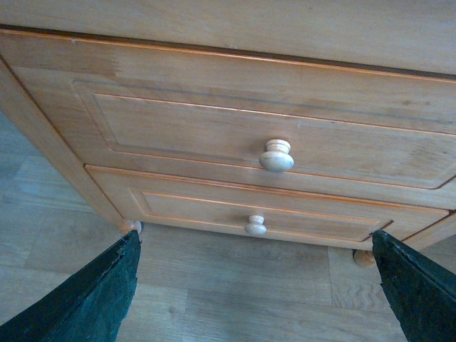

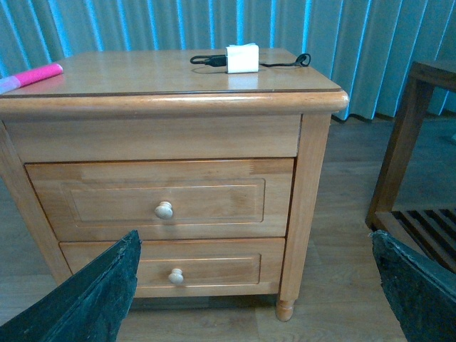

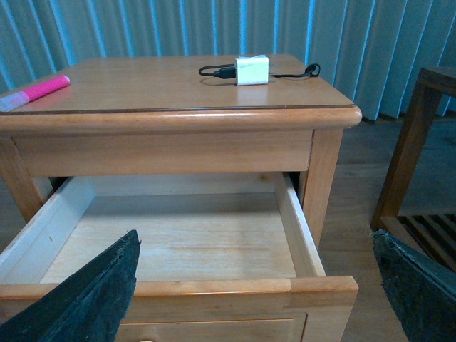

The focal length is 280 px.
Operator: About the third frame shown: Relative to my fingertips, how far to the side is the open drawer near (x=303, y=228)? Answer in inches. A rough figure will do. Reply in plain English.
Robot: The left/right gap between the gripper fingers and the open drawer near (x=303, y=228) measures 3 in to the right.
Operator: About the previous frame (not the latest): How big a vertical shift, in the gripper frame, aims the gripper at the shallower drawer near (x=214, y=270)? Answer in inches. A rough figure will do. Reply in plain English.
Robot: In the eye-in-hand camera, the up/down gap between the gripper's aim and the shallower drawer near (x=214, y=270) is 13 in down.
